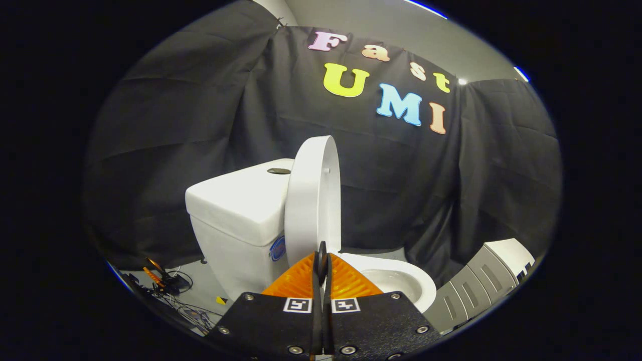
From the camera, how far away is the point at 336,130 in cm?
94.2

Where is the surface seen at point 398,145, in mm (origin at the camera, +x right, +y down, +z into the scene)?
(488, -321, 989)

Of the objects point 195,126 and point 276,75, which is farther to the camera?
point 276,75

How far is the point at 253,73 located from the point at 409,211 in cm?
159.6

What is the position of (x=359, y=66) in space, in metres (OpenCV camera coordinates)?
(0.254, -1.015, 0.873)

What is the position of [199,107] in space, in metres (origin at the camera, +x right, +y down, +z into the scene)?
(-0.640, -0.469, 0.551)

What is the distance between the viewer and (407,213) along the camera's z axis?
1.10m

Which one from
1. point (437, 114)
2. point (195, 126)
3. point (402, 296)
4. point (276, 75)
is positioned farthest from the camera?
point (437, 114)

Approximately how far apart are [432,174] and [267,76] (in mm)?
1420

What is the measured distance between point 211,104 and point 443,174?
1.64 metres

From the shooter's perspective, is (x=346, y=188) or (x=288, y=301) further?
(x=346, y=188)

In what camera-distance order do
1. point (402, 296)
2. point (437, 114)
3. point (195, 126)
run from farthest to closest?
point (437, 114), point (195, 126), point (402, 296)

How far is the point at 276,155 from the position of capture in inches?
37.02

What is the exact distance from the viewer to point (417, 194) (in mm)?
1076

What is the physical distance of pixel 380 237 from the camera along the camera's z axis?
1132mm

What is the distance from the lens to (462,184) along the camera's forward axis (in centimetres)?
88.7

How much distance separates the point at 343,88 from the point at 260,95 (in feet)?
1.78

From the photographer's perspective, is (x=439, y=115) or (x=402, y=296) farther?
(x=439, y=115)

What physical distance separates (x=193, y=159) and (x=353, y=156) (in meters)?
0.92

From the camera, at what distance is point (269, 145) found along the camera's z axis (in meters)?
0.91

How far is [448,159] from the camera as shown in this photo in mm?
1017

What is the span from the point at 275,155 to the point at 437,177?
1.18 metres

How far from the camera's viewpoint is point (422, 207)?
3.645ft
